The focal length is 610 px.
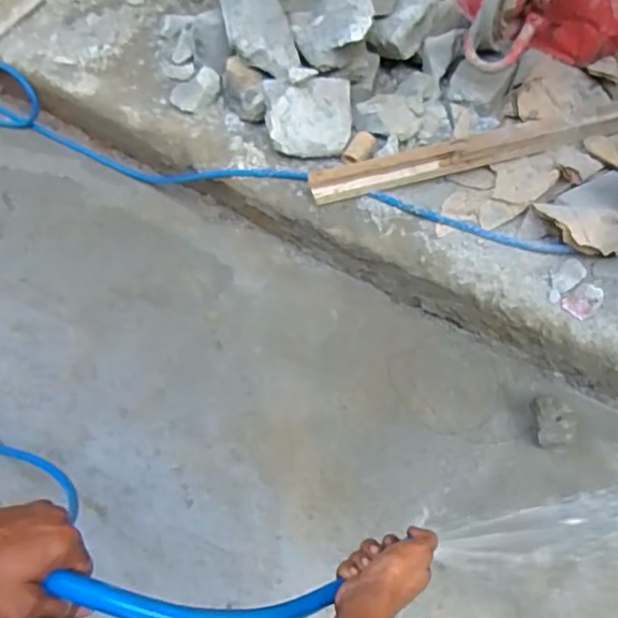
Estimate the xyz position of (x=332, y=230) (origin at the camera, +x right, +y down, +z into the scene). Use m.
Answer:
(0.063, -0.206, 1.568)

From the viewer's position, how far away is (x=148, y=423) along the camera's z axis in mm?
1498

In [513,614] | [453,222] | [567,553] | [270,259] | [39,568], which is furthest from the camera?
[270,259]

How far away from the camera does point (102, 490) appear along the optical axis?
1.424m

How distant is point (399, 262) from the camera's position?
1518 millimetres

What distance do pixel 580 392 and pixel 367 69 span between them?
3.309 feet

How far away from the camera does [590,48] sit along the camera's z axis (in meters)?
1.633

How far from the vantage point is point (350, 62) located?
160.0cm

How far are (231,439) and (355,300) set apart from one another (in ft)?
1.561

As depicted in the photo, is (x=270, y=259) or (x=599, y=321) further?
(x=270, y=259)

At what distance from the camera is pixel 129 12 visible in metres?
1.957

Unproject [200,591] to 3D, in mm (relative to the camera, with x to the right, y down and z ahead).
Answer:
(-210, 556, 1293)

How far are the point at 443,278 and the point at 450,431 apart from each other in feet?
1.183

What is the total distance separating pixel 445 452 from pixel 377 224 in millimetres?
573

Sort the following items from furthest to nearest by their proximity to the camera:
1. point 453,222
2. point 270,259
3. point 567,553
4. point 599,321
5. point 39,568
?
point 270,259 → point 453,222 → point 599,321 → point 567,553 → point 39,568

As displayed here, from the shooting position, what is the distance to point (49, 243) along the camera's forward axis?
70.05 inches

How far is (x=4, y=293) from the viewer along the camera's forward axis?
1.694 m

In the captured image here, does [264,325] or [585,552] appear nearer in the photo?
[585,552]

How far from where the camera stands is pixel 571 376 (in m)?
1.432

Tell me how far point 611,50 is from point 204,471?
1.559 metres

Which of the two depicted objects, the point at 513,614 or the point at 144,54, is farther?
the point at 144,54

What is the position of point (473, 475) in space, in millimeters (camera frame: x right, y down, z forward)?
(367, 365, 1361)

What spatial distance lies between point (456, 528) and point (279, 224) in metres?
1.090
